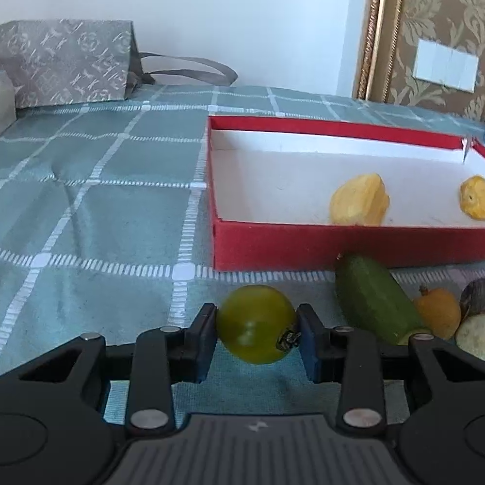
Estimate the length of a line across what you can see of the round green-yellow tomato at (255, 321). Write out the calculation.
Real size ≈ 3.2 cm
Endpoints: (246, 363), (264, 284)
Apparent size = √((264 - 246)² + (363 - 284)²) = 81 px
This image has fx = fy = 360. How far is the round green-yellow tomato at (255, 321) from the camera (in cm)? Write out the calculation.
Distance = focal length · real size / apparent size = 360 · 3.2 / 81 = 14.2 cm
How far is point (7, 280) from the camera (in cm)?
17.5
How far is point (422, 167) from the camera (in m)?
0.366
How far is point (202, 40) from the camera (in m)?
0.698
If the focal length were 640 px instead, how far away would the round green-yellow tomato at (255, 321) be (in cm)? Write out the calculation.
Distance = focal length · real size / apparent size = 640 · 3.2 / 81 = 25.3 cm
